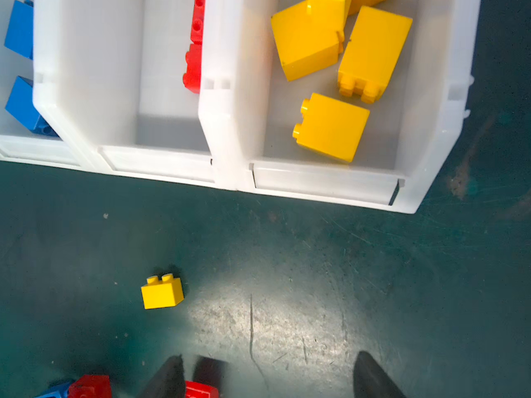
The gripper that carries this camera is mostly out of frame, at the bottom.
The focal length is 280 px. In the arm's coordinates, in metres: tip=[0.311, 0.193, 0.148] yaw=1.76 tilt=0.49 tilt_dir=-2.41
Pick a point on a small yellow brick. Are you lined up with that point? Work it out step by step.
Small yellow brick: at (163, 293)
Spot straight below the gripper: (302, 270)
Error right in the picture ≈ -0.120 m
Error up in the picture ≈ -0.023 m
Picture right, in the arm's axes = (cos(yaw), sin(yaw)) = (cos(1.76), sin(1.76)) = (-0.188, 0.982)
Picture up, in the arm's axes = (-sin(yaw), cos(yaw)) = (-0.982, -0.188)
Move = error right · picture right + error up · picture up = -0.120 · (-0.188, 0.982) + (-0.023) · (-0.982, -0.188) = (0.045, -0.114) m
Target = tip + move = (0.311, 0.193) + (0.045, -0.114) = (0.356, 0.079) m
Distance to move = √(0.045² + (-0.114)²) = 0.123 m
Lined up (within 0.02 m)? 0.123 ≥ 0.02, so no
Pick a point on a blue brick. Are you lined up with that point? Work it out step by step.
Blue brick: at (58, 391)
Spot straight below the gripper: (302, 270)
Error right in the picture ≈ -0.246 m
Error up in the picture ≈ -0.129 m
Picture right, in the arm's axes = (cos(yaw), sin(yaw)) = (cos(1.76), sin(1.76)) = (-0.188, 0.982)
Picture up, in the arm's axes = (-sin(yaw), cos(yaw)) = (-0.982, -0.188)
Move = error right · picture right + error up · picture up = -0.246 · (-0.188, 0.982) + (-0.129) · (-0.982, -0.188) = (0.173, -0.217) m
Target = tip + move = (0.311, 0.193) + (0.173, -0.217) = (0.484, -0.024) m
Distance to move = √(0.173² + (-0.217)²) = 0.278 m
Lined up (within 0.02 m)? 0.278 ≥ 0.02, so no
